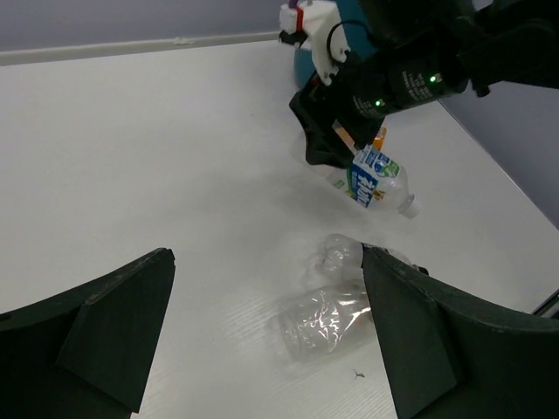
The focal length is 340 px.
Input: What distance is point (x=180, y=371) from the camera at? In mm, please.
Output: 367 mm
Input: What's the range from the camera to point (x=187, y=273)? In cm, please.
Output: 42.2 cm
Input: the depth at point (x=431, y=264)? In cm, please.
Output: 53.1 cm
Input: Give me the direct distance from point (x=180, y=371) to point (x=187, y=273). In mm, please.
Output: 112 mm
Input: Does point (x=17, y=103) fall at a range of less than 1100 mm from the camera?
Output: Yes
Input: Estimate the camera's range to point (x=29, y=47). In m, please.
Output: 0.556 m
